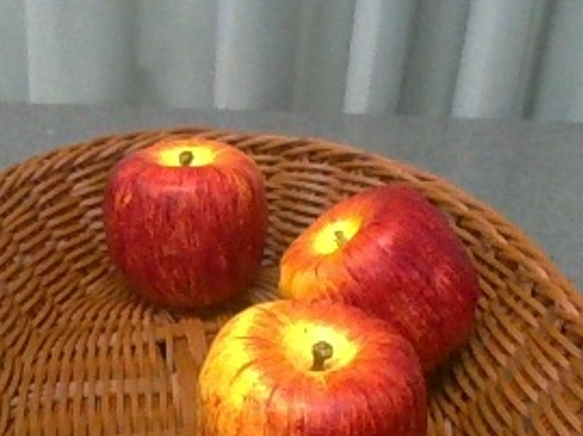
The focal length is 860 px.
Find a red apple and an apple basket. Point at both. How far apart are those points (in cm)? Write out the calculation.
Red apple: at (182, 197), depth ≈ 34.1 cm
Apple basket: at (39, 391), depth ≈ 33.5 cm
Gap in the image plane ≈ 9.4 cm
Depth gap = 34.1 − 33.5 = 0.6 cm
Straight-line distance = √(gap in the image plane² + depth gap²) = √(9.4² + 0.6²) = 9.4 cm
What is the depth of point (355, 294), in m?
0.291
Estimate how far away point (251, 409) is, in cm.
24.2
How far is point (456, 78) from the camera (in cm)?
66.4
